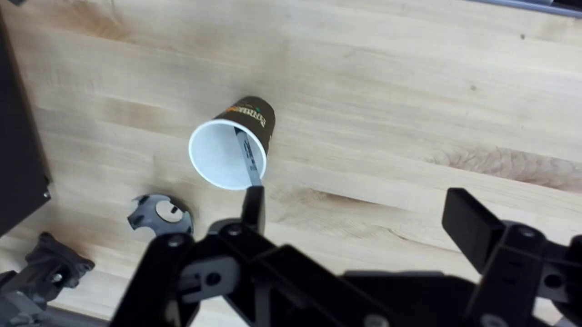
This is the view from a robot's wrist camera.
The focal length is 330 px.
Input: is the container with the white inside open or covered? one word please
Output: open
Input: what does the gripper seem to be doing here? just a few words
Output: moving a thin grey stick-like item into or out of a cup
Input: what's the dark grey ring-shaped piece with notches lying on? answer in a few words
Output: a light wooden surface
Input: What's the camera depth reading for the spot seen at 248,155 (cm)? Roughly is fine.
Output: 38 centimetres
